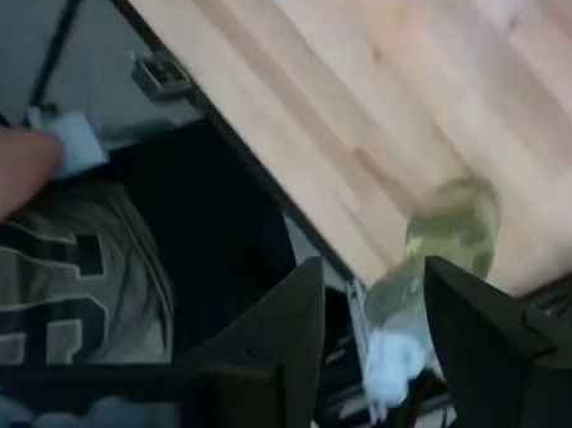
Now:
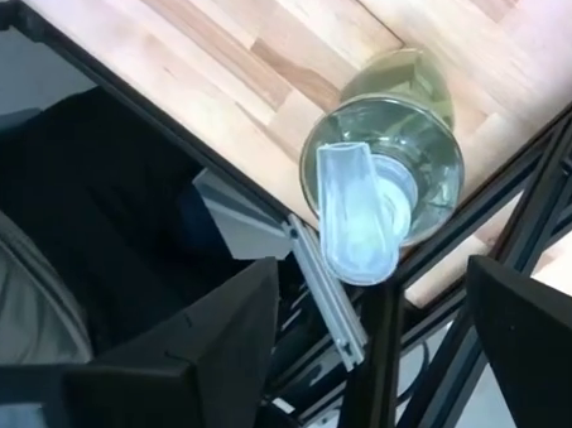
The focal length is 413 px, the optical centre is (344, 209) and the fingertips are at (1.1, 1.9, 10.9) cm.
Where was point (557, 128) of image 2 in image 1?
out of view
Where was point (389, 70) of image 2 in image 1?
[451, 210]
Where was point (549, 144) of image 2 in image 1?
out of view
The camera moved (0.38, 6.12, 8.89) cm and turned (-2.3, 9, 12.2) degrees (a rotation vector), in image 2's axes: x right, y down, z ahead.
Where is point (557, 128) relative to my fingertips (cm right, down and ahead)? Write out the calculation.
In image 1: out of view, so can't triangulate
Estimated depth ≈ 29.6 cm
Right of the camera ≈ 15.4 cm
Down from the camera ≈ -5.9 cm
From the fingertips = (right, down, depth) - fingertips = (15.4, -5.9, 29.6) - (1.1, 1.9, 10.9) = (14.3, -7.8, 18.7) cm
Would closing now pinch that exact spot? no
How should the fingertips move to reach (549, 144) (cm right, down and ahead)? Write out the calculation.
In image 1: out of view, so can't triangulate
Estimated depth ≈ 28.7 cm
Right of the camera ≈ 14.4 cm
Down from the camera ≈ -4.6 cm
From the fingertips = (right, down, depth) - fingertips = (14.4, -4.6, 28.7) - (1.1, 1.9, 10.9) = (13.3, -6.5, 17.8) cm
Would closing now pinch that exact spot? no
